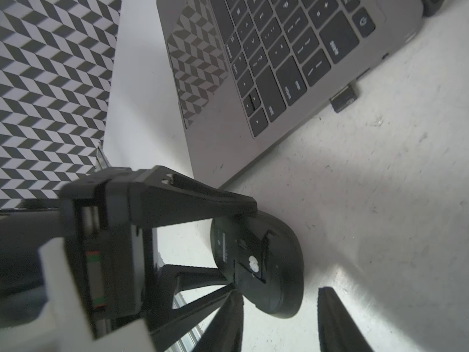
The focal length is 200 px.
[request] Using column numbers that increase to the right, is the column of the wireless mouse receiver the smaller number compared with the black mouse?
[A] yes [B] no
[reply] [B]
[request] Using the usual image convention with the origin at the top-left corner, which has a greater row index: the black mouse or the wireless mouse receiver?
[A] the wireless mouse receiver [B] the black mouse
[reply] [B]
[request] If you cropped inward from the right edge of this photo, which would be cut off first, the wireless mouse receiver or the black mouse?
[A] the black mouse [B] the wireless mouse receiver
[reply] [B]
